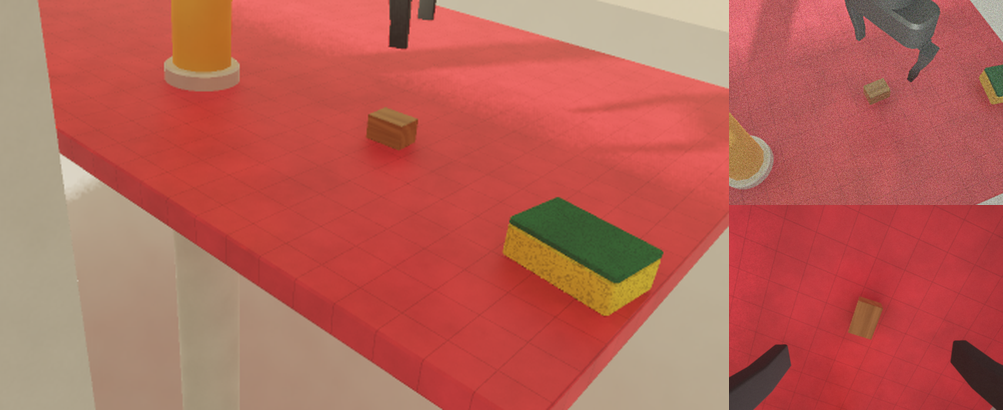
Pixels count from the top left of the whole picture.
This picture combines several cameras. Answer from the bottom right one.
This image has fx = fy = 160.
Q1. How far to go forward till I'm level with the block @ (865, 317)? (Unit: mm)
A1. ~92mm

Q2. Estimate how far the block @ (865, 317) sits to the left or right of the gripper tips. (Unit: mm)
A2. left: 4mm

